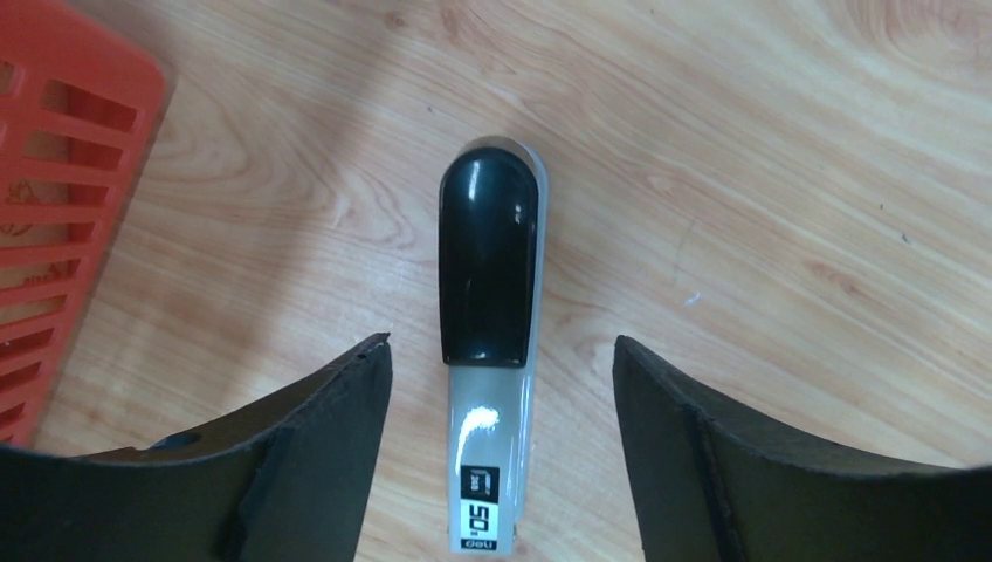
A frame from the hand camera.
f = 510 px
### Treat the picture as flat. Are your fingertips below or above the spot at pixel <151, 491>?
above

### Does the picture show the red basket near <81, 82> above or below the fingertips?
above

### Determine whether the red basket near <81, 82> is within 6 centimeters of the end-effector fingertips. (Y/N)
N

